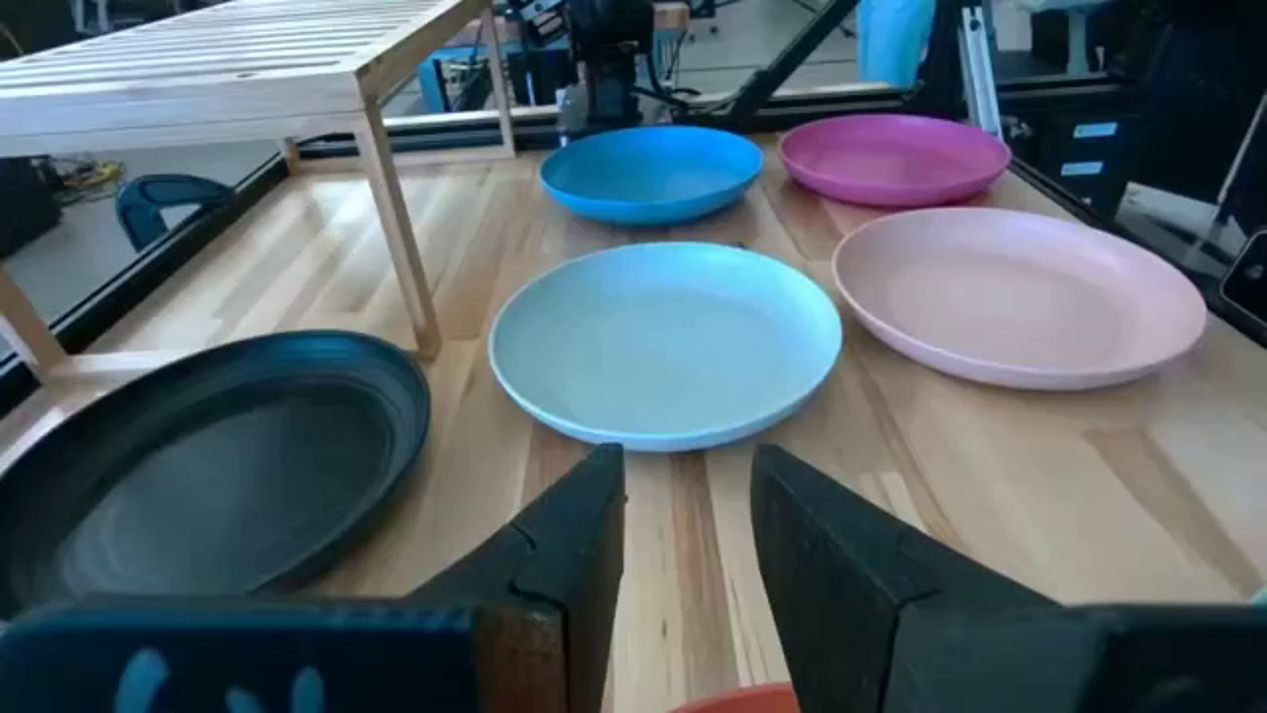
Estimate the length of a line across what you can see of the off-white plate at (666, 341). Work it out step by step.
Real span ~ 19.1 cm
Edges: (487, 346), (840, 346)
Apparent span = 840 - 487 = 353 px
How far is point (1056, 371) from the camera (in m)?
0.310
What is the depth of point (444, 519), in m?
0.293
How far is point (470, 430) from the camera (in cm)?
34.2
